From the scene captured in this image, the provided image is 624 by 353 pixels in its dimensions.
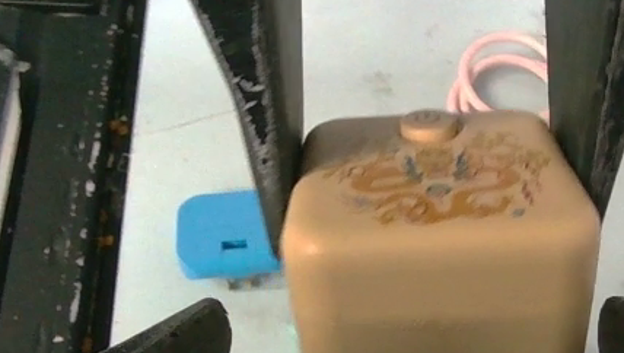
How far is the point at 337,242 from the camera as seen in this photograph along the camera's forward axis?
0.104 meters

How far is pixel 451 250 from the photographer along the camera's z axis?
0.332 ft

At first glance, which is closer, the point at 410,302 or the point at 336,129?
the point at 410,302

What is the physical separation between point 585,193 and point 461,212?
25 millimetres

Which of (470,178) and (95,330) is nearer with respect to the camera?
(470,178)

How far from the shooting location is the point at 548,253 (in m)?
0.099

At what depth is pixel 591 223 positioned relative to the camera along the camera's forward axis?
10.1cm

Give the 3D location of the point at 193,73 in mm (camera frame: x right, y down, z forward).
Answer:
(-79, -69, 458)

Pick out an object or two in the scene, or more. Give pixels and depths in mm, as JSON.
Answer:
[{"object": "cube", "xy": [439, 282], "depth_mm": 104}]

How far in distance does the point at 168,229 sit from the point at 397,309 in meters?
0.313

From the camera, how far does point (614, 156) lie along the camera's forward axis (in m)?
0.115

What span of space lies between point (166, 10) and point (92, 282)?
20.4 centimetres

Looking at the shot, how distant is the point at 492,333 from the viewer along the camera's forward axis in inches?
4.25

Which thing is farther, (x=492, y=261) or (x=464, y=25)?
(x=464, y=25)

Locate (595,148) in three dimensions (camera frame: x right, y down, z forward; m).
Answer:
(0.054, -0.006, 0.114)

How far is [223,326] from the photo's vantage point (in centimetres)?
15.4

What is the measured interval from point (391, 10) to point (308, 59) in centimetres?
7.9

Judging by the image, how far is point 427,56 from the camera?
0.471m
